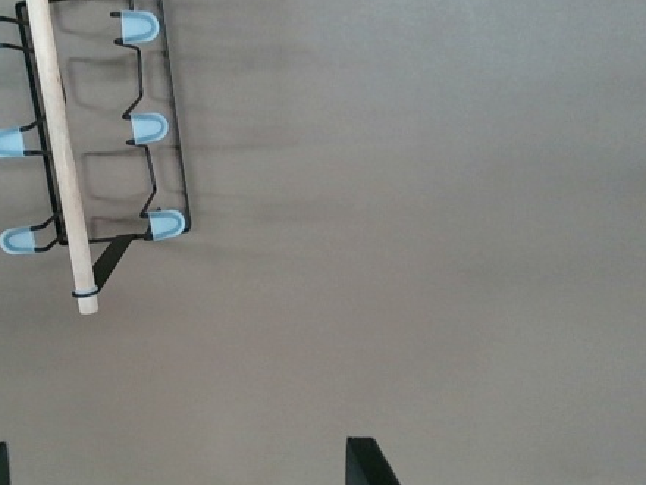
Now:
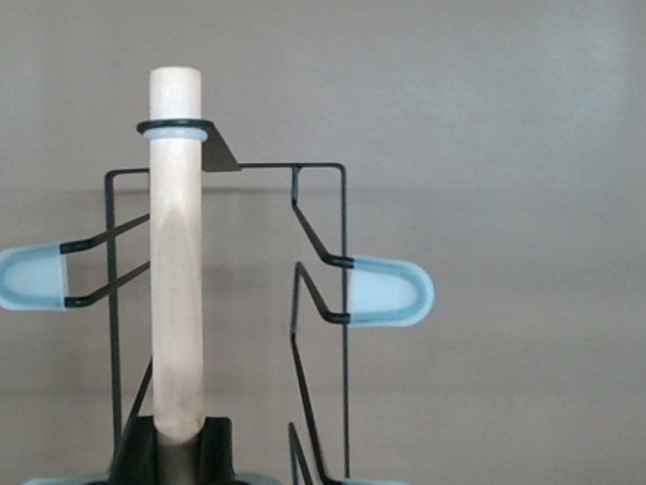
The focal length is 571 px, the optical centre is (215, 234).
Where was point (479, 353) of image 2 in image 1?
[626, 134]
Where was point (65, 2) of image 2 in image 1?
out of view
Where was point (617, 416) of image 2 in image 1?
out of view
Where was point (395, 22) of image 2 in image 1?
out of view
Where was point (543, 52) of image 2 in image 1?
out of view
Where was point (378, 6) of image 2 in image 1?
out of view
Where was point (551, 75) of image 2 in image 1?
out of view
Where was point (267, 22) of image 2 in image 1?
out of view
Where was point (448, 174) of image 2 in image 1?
out of view
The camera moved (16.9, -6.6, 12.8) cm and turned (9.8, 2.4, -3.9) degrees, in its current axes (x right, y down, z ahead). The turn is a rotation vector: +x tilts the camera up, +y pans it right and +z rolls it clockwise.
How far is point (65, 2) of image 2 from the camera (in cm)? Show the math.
Match in image 1: out of view, so can't triangulate
Estimated depth ≈ 40.2 cm
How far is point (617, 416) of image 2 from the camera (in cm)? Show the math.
Match in image 1: out of view, so can't triangulate
Estimated depth ≈ 43.9 cm
